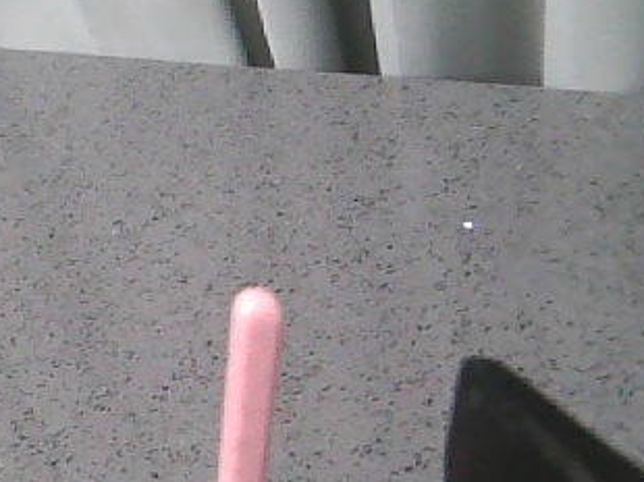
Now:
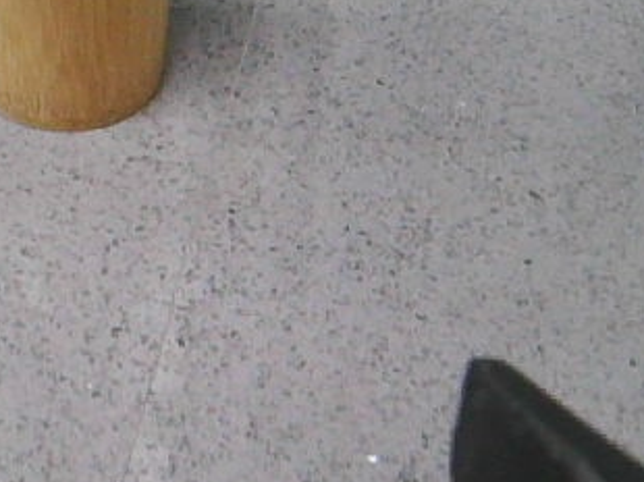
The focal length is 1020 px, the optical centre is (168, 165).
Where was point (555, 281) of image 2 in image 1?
out of view
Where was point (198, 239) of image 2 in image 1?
out of view
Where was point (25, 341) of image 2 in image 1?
out of view
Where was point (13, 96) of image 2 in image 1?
out of view
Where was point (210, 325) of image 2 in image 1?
out of view
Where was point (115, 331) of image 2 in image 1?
out of view
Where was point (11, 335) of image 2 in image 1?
out of view
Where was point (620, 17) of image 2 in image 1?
out of view
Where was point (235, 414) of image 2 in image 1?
out of view
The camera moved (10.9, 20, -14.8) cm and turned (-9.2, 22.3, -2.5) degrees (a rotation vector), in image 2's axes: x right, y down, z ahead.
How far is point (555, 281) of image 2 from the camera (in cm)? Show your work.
In image 1: out of view, so can't triangulate
Estimated depth ~ 36.3 cm
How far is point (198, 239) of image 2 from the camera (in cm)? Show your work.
In image 1: out of view, so can't triangulate
Estimated depth ~ 36.7 cm
